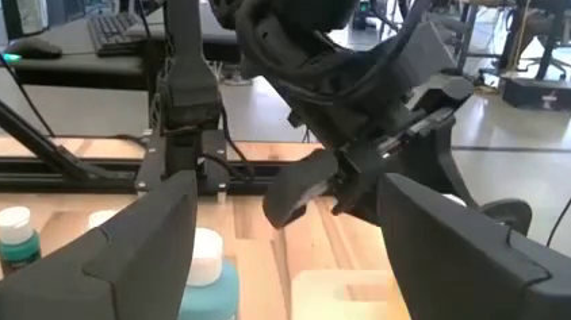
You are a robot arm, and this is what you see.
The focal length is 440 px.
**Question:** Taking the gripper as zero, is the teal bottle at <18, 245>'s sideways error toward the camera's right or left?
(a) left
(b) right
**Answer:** a

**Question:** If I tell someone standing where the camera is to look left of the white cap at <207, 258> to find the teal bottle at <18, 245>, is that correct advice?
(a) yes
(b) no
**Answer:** a

